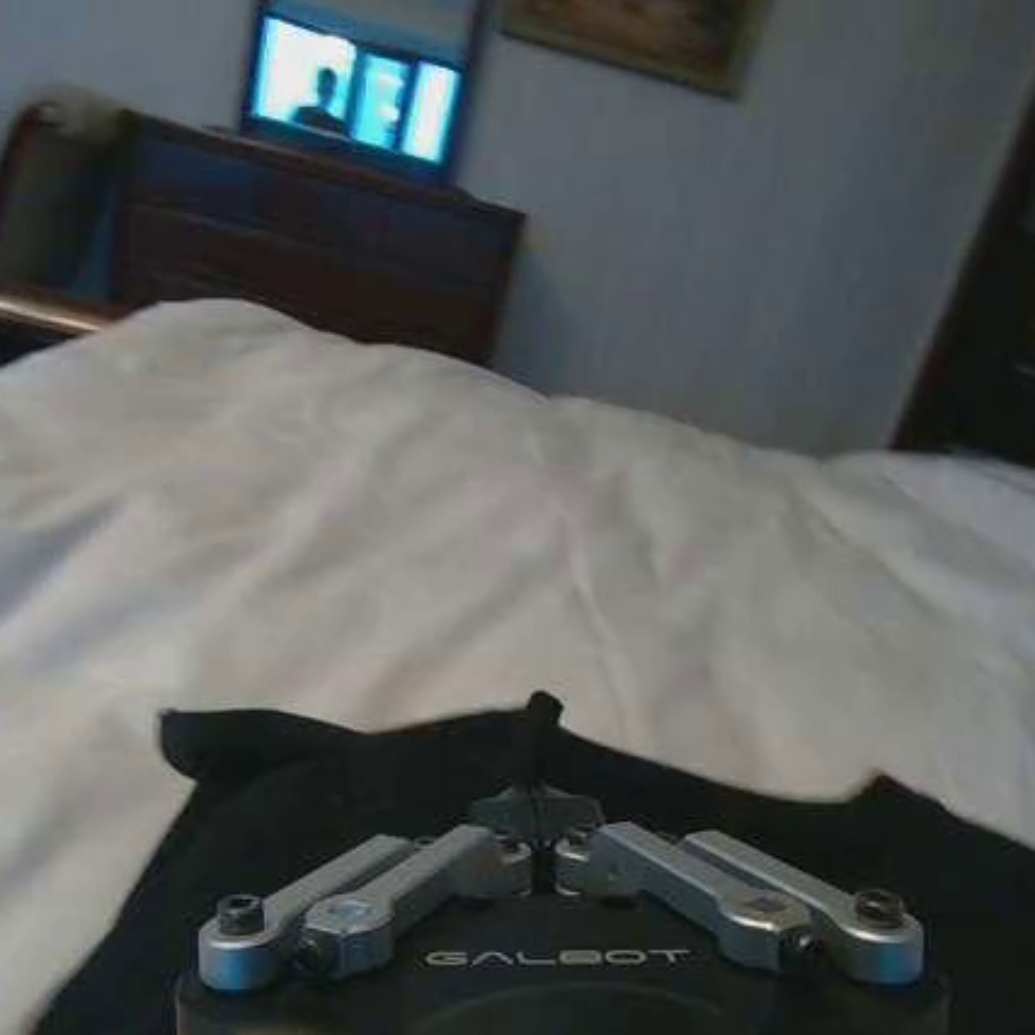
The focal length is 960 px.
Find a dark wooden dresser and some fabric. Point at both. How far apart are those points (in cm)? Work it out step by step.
Dark wooden dresser: at (357, 253), depth ≈ 274.0 cm
Fabric: at (212, 502), depth ≈ 60.0 cm
Gap across the image ≈ 93.8 cm
Depth gap = 274.0 − 60.0 = 214.0 cm
Straight-line distance = √(gap across the image² + depth gap²) = √(93.8² + 214.0²) = 233.7 cm
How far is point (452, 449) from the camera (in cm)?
87.3
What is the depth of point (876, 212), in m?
3.253
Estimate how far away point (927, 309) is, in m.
3.377
